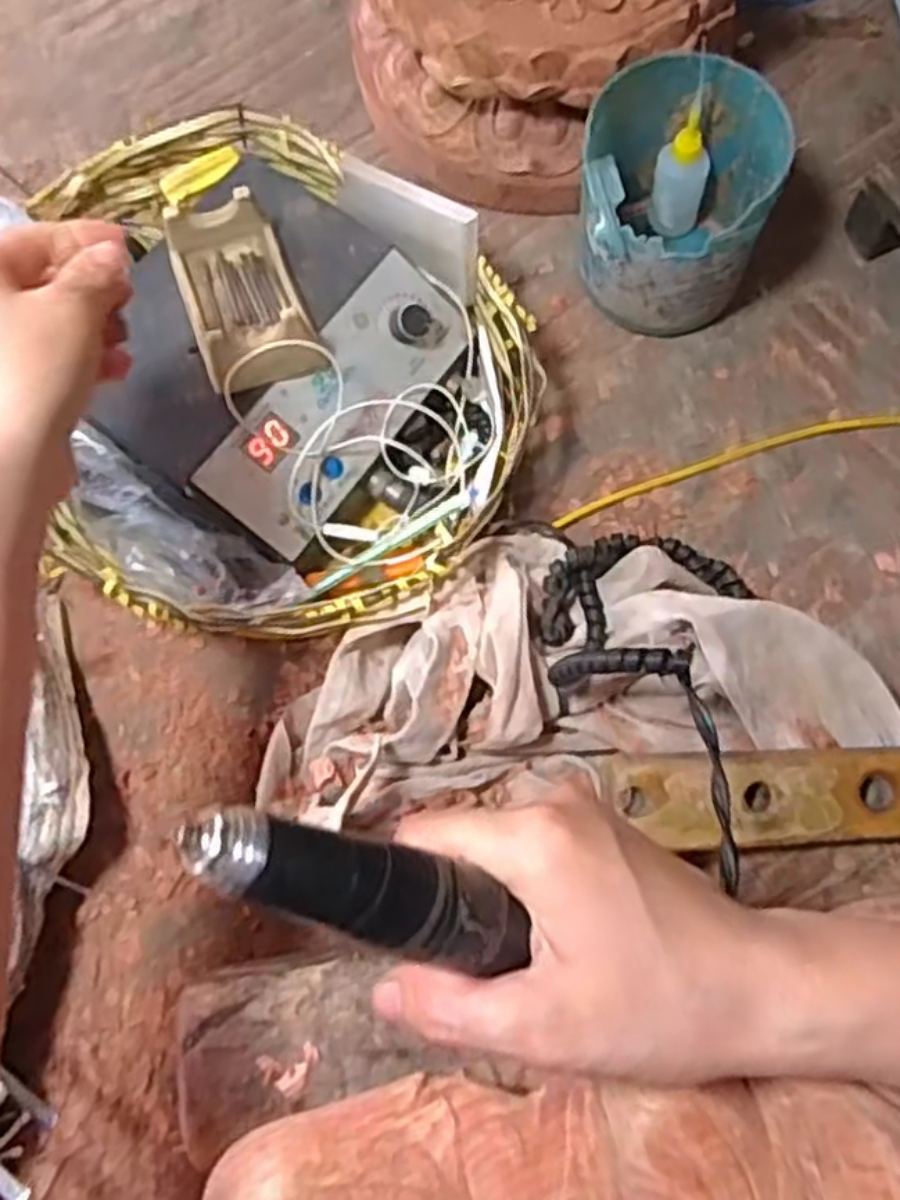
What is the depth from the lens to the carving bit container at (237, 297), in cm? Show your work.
Edge pixels: (208, 210), (275, 384)
Actual size across the line of sight ≈ 9.7 cm
Size in the image = √((275 − 208)² + (384 − 210)²) = 186 px
Focal length ≈ 930 px
Distance = focal length × actual size / size in the image = 930 × 9.7 / 186 = 48.5 cm
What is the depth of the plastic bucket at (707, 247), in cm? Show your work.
Edge pixels: (677, 51), (677, 336)
Actual size across the line of sight ≈ 16.8 cm
Size in the image = 336 − 51 = 285 px
Distance = focal length × actual size / size in the image = 930 × 16.8 / 285 = 54.8 cm
